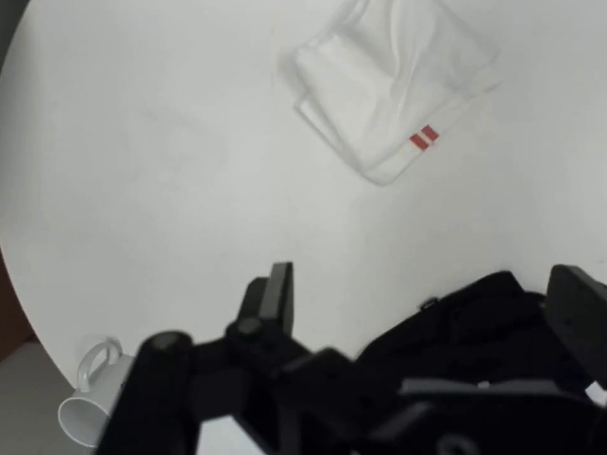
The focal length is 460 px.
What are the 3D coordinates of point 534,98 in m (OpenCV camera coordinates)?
(0.236, -0.131, 0.460)

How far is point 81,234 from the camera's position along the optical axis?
2.119 ft

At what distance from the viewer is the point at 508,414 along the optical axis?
88 millimetres

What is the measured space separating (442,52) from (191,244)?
0.38m

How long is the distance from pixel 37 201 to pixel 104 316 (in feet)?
0.60

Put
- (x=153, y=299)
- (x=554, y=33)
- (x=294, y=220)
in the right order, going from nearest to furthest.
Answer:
(x=554, y=33), (x=294, y=220), (x=153, y=299)

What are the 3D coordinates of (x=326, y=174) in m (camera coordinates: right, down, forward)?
(0.027, -0.062, 0.539)

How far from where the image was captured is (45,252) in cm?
67.0

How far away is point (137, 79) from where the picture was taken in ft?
1.81

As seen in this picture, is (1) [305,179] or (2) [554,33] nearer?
(2) [554,33]

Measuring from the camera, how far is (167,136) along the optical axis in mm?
568

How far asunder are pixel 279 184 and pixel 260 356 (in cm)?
45.9

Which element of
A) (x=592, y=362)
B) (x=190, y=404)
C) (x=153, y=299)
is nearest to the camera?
(x=190, y=404)

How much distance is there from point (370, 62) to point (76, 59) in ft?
1.14

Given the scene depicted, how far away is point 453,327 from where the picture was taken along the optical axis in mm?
541

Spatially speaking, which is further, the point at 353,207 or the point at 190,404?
the point at 353,207

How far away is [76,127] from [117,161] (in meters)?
0.06

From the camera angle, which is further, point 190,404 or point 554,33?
point 554,33

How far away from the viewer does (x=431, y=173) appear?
510 mm

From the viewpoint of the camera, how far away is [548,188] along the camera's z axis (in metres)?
0.49

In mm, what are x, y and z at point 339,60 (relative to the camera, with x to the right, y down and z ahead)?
(37, -169, 470)

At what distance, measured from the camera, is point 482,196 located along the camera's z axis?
0.51m

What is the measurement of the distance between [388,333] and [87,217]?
42.4cm
